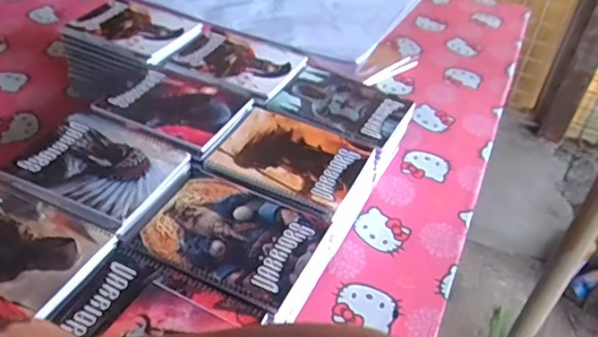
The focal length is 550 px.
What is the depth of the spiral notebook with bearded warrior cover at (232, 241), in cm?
65.7
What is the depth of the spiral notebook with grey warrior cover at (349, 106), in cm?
87.1
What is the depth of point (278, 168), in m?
0.76
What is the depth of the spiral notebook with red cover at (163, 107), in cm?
83.2
